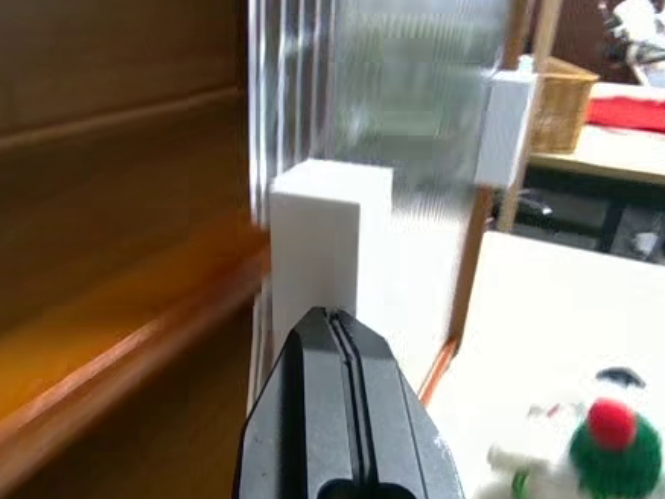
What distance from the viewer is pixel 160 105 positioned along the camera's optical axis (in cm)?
11.3

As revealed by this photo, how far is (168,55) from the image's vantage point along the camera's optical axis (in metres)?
0.112

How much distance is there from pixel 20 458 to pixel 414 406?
69 millimetres

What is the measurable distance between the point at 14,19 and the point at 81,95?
0.050 ft

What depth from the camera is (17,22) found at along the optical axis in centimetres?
8.6

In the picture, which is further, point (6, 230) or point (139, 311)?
point (139, 311)

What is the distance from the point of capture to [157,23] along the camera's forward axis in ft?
0.356

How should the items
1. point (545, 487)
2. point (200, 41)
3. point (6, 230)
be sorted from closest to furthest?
point (6, 230), point (200, 41), point (545, 487)

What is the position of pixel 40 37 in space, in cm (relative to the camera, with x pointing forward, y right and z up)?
(9.0, -4.5, 3.2)

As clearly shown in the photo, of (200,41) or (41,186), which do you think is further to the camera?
(200,41)

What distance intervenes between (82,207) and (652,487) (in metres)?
0.288

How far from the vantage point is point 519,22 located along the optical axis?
329mm

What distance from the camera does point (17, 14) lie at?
0.086m

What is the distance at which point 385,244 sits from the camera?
4.75 inches

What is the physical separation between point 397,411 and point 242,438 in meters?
0.021

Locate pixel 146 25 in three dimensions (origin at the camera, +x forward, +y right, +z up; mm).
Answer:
(107, -33, 40)

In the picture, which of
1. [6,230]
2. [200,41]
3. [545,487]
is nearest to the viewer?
[6,230]

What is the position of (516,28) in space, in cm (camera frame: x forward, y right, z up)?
(32.9, 9.6, 11.6)

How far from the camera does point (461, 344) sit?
1.493 ft

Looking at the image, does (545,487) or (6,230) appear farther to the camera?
(545,487)

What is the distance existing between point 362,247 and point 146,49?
0.053m

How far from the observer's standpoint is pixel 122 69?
104mm

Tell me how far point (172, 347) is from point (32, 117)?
5.3 centimetres
